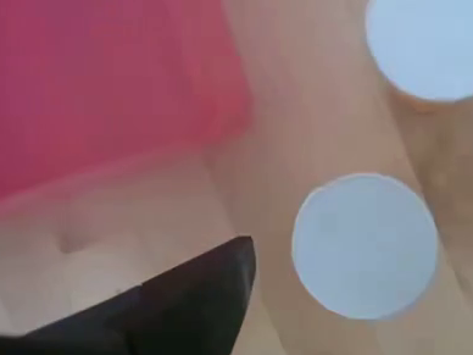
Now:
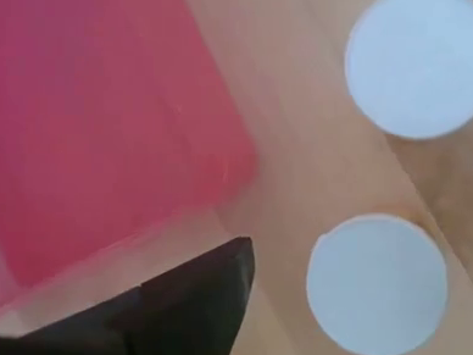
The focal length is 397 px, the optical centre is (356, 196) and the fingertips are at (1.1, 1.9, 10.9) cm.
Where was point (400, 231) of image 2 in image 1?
[399, 192]
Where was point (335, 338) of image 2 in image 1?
[317, 292]
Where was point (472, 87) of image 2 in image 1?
out of view
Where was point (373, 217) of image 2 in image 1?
[373, 176]
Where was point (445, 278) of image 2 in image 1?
[436, 252]
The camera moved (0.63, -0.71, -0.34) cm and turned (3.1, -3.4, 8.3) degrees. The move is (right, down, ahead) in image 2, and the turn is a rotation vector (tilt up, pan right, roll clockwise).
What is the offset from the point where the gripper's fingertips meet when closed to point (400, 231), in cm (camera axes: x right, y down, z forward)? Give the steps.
Same point in image 1: (399, 192)
Lens distortion: small
With the camera's turn undone = (399, 192) rotated by (-3.1, 3.4, -8.3) degrees = (423, 206)
Disparity in y = 206 - 231 = -25 px
Pixels from centre = 206 - 196 = 10 px
Depth = (focal length * move down - pixels from centre * move ahead) / disparity = (397 * (-0.71) - 10 * (-0.34)) / (-25) = (-281.87 - (-3.4)) / (-25) = -278.47 / (-25) = 11.1 cm
Right of the camera = (x - centre x) * depth / focal length = (400 - 356) * 11.1 / 397 = 1.2 cm
Down from the camera = (y - centre y) * depth / focal length = (231 - 196) * 11.1 / 397 = 1.0 cm
From the fingertips = (right, down, depth) - fingertips = (1.2, 1.0, 11.1) - (1.1, 1.9, 10.9) = (0.1, -0.9, 0.2) cm
Between the fingers? maybe
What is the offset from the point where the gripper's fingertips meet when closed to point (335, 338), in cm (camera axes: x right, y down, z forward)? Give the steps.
Same point in image 1: (317, 292)
Lens distortion: small
With the camera's turn undone = (317, 292) rotated by (-3.1, 3.4, -8.3) degrees = (356, 318)
Disparity in x = 356 - 335 = 21 px
Pixels from centre = 356 - 356 = 0 px
Depth = (focal length * move right - pixels from centre * move ahead) / disparity = (397 * 0.63 - 0 * (-0.34)) / 21 = (250.11 - 0) / 21 = 250.11 / 21 = 11.9 cm
Right of the camera = (x - centre x) * depth / focal length = (335 - 356) * 11.9 / 397 = -0.6 cm
Down from the camera = (y - centre y) * depth / focal length = (338 - 196) * 11.9 / 397 = 4.3 cm
From the fingertips = (right, down, depth) - fingertips = (-0.6, 4.3, 11.9) - (1.1, 1.9, 10.9) = (-1.7, 2.4, 1.0) cm
Between the fingers? no
